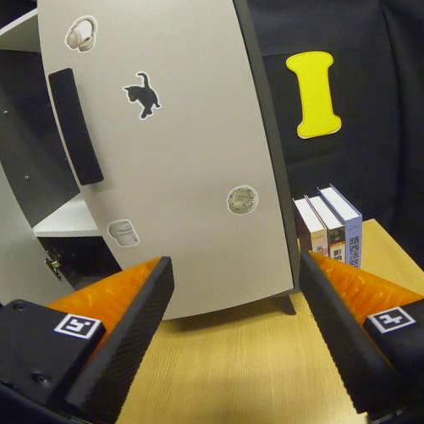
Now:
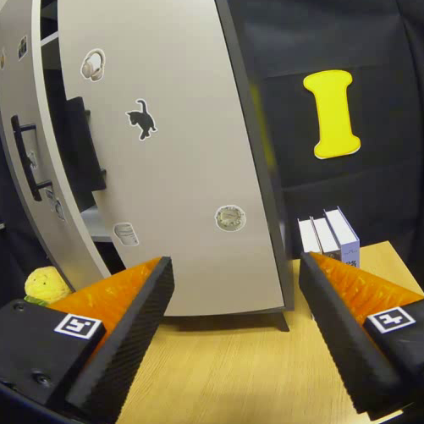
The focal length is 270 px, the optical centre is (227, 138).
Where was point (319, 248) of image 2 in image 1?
[322, 226]
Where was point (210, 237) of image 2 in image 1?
[220, 222]
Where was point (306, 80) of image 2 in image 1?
[289, 61]
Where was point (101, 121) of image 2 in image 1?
[93, 98]
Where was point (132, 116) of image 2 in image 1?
[131, 91]
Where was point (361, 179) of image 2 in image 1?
[343, 159]
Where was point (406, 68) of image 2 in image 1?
[384, 51]
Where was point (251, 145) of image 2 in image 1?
[263, 122]
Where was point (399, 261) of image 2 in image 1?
[388, 238]
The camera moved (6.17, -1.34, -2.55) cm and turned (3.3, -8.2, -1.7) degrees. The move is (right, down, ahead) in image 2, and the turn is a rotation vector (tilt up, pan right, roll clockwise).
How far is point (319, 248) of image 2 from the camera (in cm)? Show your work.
Match in image 1: (322, 226)
Lens distortion: too large to triangulate
Depth by eye: about 43.4 cm
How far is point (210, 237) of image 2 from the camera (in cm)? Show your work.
Match in image 1: (220, 222)
Lens distortion: too large to triangulate
Depth by eye: about 37.1 cm
